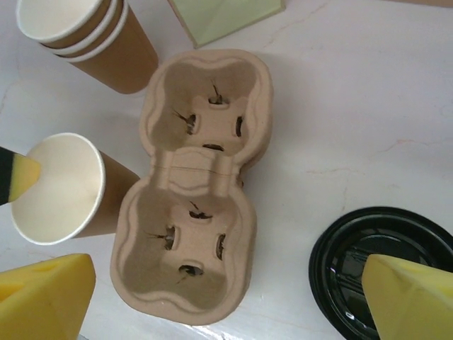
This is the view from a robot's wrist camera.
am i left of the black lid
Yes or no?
yes
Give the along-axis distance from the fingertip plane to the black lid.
8.2 centimetres from the fingertips.
